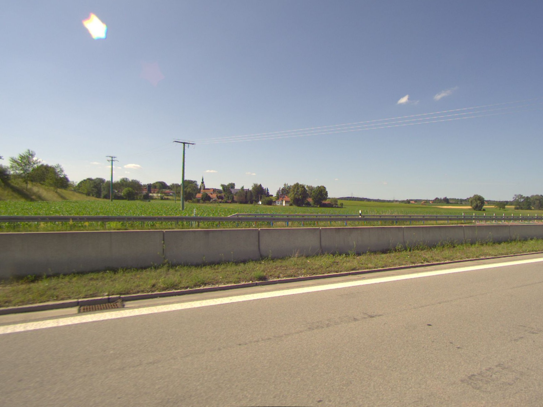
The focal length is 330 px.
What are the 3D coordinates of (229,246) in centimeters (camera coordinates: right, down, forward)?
(-101, 100, 809)

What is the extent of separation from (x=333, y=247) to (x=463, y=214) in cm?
3223

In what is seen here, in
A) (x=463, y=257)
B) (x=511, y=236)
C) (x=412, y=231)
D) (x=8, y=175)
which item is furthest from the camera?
(x=8, y=175)

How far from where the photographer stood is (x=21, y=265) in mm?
6058

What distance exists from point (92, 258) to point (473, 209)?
1653 inches

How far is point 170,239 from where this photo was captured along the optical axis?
742cm

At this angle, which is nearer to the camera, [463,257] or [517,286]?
[517,286]

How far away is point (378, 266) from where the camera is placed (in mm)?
8569

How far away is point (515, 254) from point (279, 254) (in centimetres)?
861

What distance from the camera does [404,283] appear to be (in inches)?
269

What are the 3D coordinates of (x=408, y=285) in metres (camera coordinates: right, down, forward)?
(2.68, 1.53, 6.46)

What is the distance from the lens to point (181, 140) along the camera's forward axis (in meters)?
59.9

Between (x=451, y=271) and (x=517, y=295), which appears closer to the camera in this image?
(x=517, y=295)

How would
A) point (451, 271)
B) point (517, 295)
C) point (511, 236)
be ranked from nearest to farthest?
point (517, 295) → point (451, 271) → point (511, 236)

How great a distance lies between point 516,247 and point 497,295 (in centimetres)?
867

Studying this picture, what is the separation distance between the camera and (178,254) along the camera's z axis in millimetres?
7444

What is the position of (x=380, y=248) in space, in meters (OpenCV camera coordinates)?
(3.42, 1.34, 10.35)

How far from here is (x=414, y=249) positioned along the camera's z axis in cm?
1051

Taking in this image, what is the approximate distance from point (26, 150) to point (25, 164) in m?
3.39

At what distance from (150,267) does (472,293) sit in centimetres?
617

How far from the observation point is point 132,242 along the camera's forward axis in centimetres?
705

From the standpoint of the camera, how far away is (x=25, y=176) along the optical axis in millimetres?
76957

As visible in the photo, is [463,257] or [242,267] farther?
[463,257]
